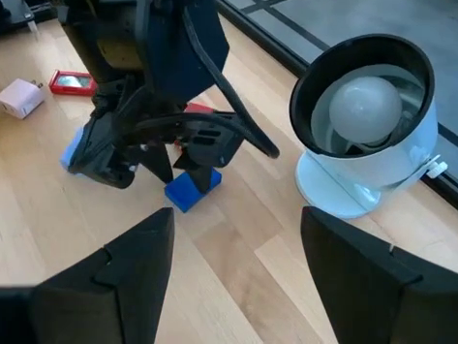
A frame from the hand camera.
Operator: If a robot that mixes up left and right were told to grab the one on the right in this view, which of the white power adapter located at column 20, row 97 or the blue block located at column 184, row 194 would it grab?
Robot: The white power adapter.
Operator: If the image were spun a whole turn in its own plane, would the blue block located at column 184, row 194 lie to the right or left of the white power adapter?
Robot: Right.
